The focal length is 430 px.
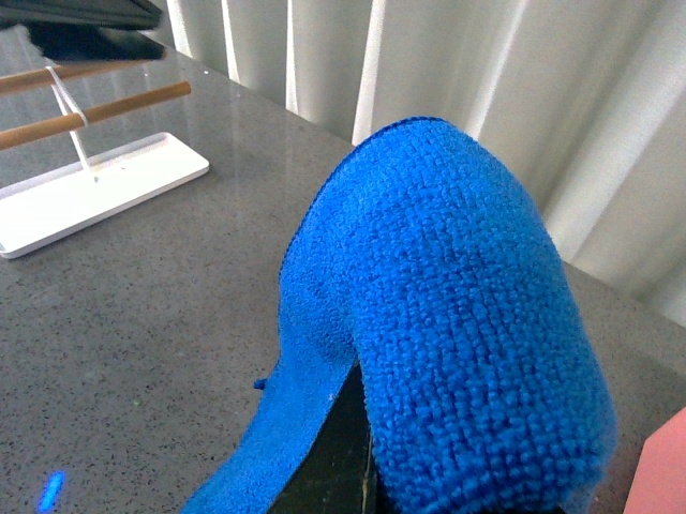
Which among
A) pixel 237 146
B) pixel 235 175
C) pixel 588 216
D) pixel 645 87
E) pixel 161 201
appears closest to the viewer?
pixel 645 87

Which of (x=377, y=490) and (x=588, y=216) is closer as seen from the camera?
(x=377, y=490)

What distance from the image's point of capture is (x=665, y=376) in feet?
1.345

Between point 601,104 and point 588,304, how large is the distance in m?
0.214

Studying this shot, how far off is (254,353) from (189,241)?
0.165 meters

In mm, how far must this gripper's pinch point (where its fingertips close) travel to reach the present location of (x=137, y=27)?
261

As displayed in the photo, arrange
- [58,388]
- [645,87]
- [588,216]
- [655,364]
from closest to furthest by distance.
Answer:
1. [58,388]
2. [645,87]
3. [655,364]
4. [588,216]

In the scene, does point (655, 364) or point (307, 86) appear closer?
point (655, 364)

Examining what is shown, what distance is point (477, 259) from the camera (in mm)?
65

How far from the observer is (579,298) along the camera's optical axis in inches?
18.66

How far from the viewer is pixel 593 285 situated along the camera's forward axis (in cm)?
49.2

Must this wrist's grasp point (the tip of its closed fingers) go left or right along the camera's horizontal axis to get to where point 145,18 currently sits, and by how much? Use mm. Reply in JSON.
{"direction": "left", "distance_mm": 126}

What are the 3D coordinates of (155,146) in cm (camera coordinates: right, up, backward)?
(-25.9, 16.1, -58.6)

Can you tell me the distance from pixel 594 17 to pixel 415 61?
19.8 centimetres

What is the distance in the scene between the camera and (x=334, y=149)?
0.637 metres

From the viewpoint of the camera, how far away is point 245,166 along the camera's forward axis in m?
0.581

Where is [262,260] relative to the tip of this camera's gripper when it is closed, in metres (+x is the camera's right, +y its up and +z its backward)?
(-0.096, 0.024, -0.361)

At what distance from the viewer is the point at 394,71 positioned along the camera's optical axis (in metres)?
0.541

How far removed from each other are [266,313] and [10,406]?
21.0cm

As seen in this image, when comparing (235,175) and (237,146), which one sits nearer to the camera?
(235,175)

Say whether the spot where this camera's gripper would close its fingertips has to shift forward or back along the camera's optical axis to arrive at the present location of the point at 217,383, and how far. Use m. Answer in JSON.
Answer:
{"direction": "forward", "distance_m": 0.255}

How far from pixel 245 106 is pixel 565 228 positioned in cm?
51.7

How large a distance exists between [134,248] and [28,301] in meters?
0.105

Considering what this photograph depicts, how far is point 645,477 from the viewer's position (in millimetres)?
315

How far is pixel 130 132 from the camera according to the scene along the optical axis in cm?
61.1

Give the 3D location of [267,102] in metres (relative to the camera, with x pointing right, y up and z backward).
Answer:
(-0.129, 0.271, -0.720)

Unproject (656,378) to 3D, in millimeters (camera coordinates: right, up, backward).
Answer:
(302, -112, -407)
